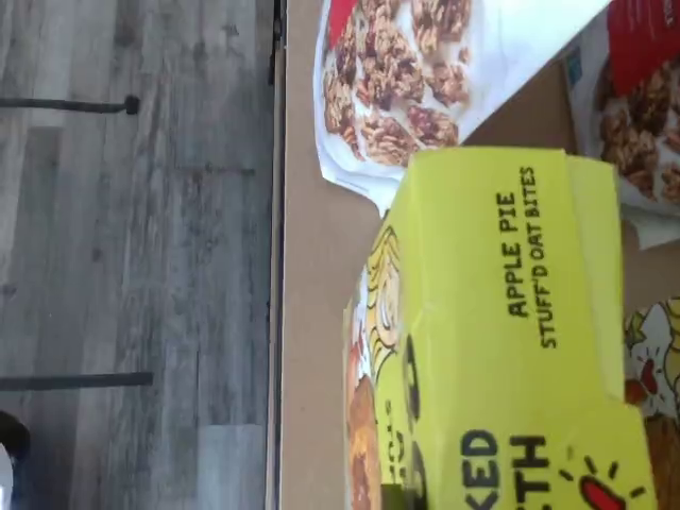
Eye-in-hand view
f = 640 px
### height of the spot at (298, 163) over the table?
Measured up from the table, the spot at (298, 163) is at 0.00 m.

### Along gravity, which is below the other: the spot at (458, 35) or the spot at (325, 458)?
The one that's lower is the spot at (325, 458).

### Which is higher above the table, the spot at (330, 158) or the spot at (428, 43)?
The one that's higher is the spot at (428, 43).

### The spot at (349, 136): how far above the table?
The spot at (349, 136) is 0.04 m above the table.

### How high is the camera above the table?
The lens's height over the table is 0.28 m.

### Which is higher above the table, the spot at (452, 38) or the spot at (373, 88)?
The one that's higher is the spot at (452, 38).

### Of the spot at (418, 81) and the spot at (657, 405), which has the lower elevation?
Of the spot at (418, 81) and the spot at (657, 405), the spot at (657, 405) is lower.

